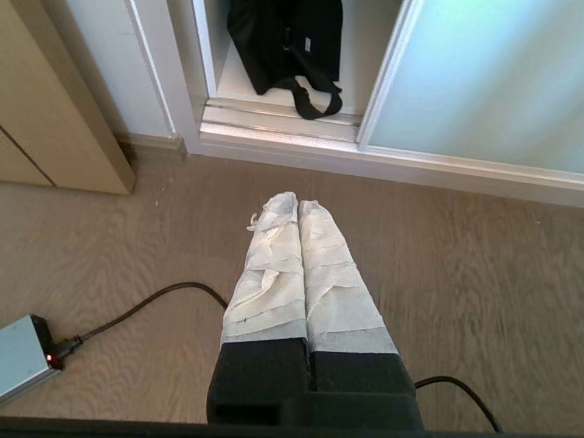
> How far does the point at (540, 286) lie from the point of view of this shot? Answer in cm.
~78 centimeters
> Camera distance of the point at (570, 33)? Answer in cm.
~53 centimeters
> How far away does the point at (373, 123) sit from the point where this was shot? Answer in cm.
~73 centimeters
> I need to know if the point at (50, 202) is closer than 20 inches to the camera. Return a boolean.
false
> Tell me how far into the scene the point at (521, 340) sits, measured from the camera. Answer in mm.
~734 millimeters
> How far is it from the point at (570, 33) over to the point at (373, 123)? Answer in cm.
~29 centimeters
